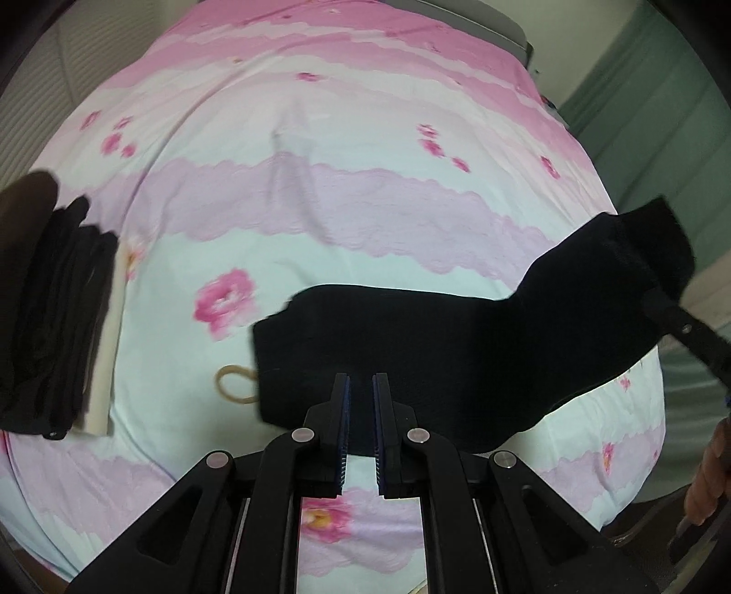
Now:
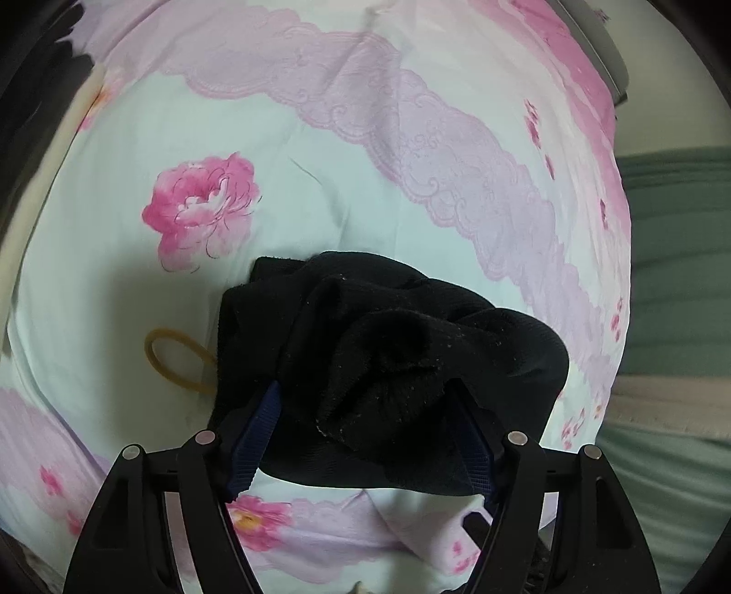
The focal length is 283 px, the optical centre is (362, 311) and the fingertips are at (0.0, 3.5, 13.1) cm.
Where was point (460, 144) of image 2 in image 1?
[372, 194]
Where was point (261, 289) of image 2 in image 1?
[268, 322]
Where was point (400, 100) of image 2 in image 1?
[318, 189]
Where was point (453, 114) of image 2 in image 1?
[359, 176]
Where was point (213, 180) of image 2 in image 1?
[227, 287]
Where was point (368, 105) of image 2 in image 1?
[299, 205]
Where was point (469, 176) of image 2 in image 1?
[387, 213]
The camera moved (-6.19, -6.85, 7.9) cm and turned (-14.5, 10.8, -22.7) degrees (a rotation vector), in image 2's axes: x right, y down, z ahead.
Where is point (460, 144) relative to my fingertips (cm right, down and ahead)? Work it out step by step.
Match in image 1: (372, 194)
Lens distortion: too large to triangulate
Depth ≈ 21.1 cm
Right of the camera ≈ 8.8 cm
Down from the camera ≈ -15.0 cm
From the fingertips = (right, down, depth) - fingertips = (8.8, -15.0, 21.1) - (0.0, 3.5, 13.1) = (8.8, -18.5, 8.0) cm
Would the fingertips close on that exact spot? no
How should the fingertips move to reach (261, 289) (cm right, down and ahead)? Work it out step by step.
Match in image 1: (268, 322)
Lens distortion: small
Without the rotation = (268, 322) rotated by (14.5, -10.8, 22.7) degrees = (218, 195)
Shift in y = 195 - 289 = -94 px
Pixels from centre = 195 - 311 = -116 px
Depth = (focal length × move down - pixels from centre × move ahead) / shift = (283 × (-6.85) - (-116) × 7.9) / (-94) = (-1938.55 - (-916.4)) / (-94) = -1022.15 / (-94) = 10.9 cm
Right of the camera ≈ -4.1 cm
Down from the camera ≈ -0.9 cm
From the fingertips = (right, down, depth) - fingertips = (-4.1, -0.9, 10.9) - (0.0, 3.5, 13.1) = (-4.1, -4.4, -2.2) cm
Would the fingertips close on that exact spot? no
